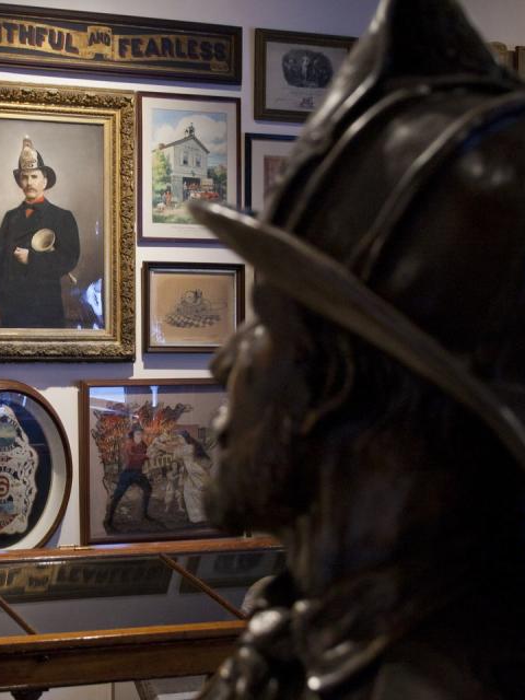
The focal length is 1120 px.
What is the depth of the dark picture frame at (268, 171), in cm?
487.5
